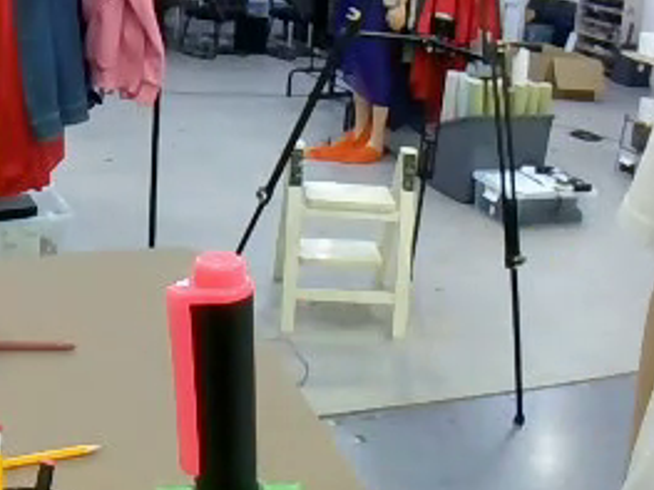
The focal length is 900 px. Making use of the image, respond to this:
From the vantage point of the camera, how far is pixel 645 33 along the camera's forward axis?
615.6cm

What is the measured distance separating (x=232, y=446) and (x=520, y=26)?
656.3 cm

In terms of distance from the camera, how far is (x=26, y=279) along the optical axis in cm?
106.0

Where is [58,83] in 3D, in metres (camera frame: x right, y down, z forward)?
(-0.620, -0.384, 2.027)

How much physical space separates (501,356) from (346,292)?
56.6 centimetres

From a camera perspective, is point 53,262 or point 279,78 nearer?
point 53,262

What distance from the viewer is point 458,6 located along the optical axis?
4.292 meters

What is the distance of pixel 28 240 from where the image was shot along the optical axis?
3333 mm

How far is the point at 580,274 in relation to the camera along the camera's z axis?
147.53 inches

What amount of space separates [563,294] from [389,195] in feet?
3.255

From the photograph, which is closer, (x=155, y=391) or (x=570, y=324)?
(x=155, y=391)

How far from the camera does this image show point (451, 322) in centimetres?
319.4

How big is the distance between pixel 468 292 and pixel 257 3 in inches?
129.07

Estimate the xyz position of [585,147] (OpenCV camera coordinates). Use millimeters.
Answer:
(1718, -648, 5815)

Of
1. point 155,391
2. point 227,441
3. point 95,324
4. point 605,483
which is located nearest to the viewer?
point 227,441

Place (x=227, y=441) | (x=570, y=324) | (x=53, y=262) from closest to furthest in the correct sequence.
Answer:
(x=227, y=441) → (x=53, y=262) → (x=570, y=324)

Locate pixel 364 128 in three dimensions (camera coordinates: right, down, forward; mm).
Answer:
(207, -628, 4844)

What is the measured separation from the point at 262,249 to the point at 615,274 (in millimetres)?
1535

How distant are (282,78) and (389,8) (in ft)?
6.999

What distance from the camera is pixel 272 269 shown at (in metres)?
3.302

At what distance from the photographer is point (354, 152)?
475.7cm

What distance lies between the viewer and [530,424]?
264.5cm

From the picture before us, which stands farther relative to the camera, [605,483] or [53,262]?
[605,483]
